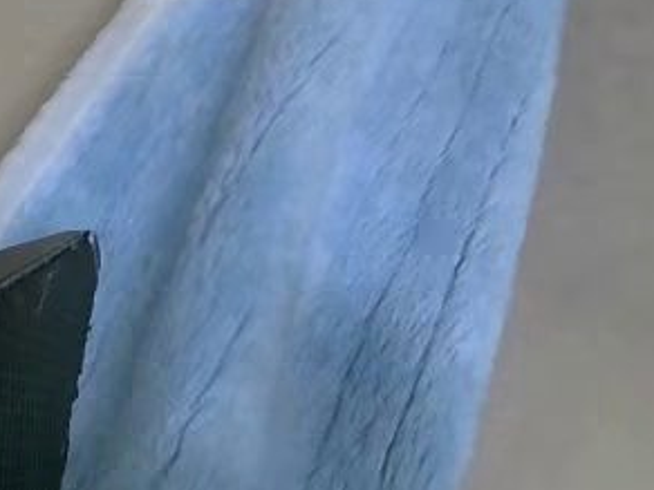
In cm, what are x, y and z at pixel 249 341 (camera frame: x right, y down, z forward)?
(-1.3, 1.7, 15.6)

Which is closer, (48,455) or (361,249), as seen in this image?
(48,455)

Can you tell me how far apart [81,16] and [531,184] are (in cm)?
11.3

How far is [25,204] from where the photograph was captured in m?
0.164

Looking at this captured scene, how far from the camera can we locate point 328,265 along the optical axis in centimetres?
17.3

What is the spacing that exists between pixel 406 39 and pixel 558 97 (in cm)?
4.9

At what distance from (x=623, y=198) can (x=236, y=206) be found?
4.10 inches

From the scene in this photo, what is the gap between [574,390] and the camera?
183 millimetres

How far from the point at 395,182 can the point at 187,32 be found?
0.060 m

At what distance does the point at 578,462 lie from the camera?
17.3 centimetres

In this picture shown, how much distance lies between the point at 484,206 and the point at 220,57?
0.224ft

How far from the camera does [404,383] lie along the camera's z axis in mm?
166

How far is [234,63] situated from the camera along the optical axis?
0.652 feet

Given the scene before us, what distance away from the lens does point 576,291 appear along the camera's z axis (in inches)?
7.80

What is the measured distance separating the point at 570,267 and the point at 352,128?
0.058 meters

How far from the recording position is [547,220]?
0.681ft

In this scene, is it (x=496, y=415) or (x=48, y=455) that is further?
(x=496, y=415)

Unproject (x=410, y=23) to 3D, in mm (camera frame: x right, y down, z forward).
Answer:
(21, -56, 220)

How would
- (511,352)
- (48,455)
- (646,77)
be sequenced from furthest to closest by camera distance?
(646,77)
(511,352)
(48,455)

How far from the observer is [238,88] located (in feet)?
0.629

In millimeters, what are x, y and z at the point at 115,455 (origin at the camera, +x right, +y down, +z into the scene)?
(-33, 32, 138)

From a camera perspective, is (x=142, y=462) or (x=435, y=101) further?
(x=435, y=101)

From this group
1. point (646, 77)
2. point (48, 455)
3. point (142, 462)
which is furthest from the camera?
point (646, 77)
